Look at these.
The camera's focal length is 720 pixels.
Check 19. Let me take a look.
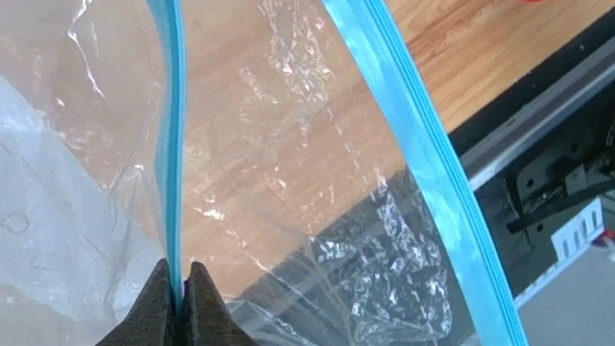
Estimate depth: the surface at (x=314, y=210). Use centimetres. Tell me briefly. Approximately 40.3 cm.
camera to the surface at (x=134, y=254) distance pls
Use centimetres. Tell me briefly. Looks like 32.8 cm.
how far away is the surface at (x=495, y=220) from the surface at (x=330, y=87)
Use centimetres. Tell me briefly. roughly 16.8 cm
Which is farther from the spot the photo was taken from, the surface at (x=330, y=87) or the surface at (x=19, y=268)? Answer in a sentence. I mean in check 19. The more distant is the surface at (x=330, y=87).
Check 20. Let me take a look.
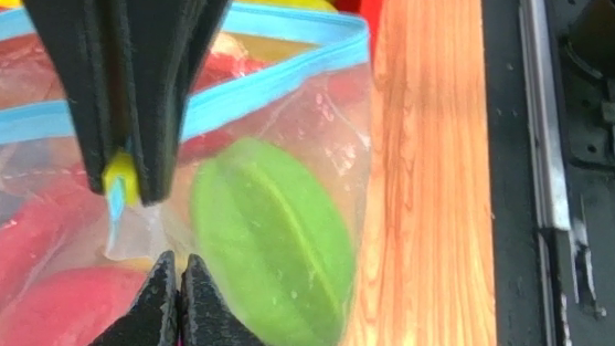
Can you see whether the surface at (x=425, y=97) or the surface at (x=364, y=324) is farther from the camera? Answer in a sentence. My answer is the surface at (x=425, y=97).
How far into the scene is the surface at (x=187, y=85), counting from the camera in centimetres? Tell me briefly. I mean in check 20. Maybe 17.7 cm.
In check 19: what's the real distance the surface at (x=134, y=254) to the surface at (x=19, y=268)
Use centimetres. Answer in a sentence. I get 5.6 cm.
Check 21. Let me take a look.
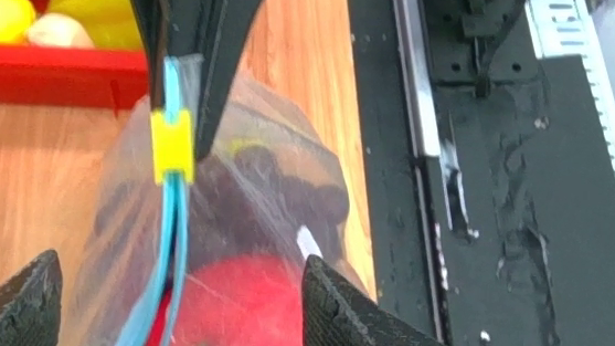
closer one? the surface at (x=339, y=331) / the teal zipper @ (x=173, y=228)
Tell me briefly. the surface at (x=339, y=331)
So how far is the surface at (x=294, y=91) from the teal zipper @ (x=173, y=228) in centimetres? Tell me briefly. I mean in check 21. Straight line: 31.9 cm.
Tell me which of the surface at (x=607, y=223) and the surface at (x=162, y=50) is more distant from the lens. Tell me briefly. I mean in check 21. Probably the surface at (x=607, y=223).
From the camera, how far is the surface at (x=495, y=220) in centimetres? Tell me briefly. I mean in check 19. Looks like 48.5 cm.
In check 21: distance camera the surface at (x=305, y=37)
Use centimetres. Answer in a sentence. Its depth is about 51.1 cm.
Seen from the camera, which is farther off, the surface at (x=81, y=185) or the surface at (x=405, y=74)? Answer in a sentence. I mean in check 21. The surface at (x=405, y=74) is the more distant one.
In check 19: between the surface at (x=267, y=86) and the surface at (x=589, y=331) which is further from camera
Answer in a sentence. The more distant is the surface at (x=589, y=331).
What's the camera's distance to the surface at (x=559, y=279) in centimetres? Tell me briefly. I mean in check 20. Close to 47.0 cm.
